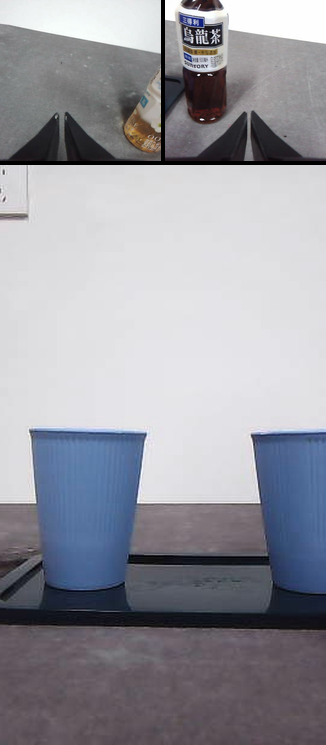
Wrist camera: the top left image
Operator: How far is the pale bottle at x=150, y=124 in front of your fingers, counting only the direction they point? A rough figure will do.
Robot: 3 inches
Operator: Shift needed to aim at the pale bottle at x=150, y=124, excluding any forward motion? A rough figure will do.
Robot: right 5 inches; down 2 inches
